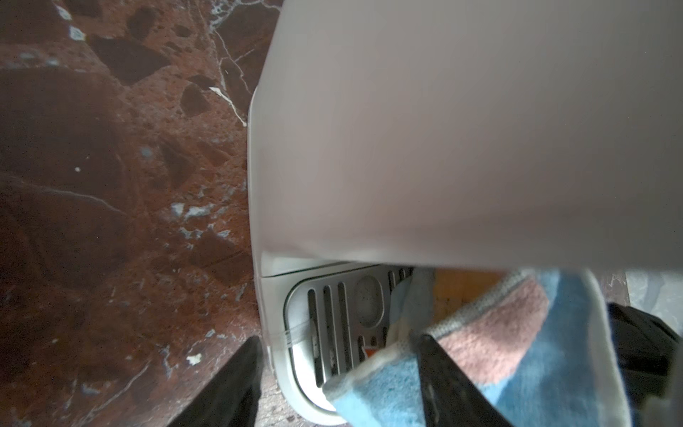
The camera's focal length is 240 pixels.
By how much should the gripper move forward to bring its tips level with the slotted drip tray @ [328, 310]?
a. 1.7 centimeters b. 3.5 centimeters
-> b. 3.5 centimeters
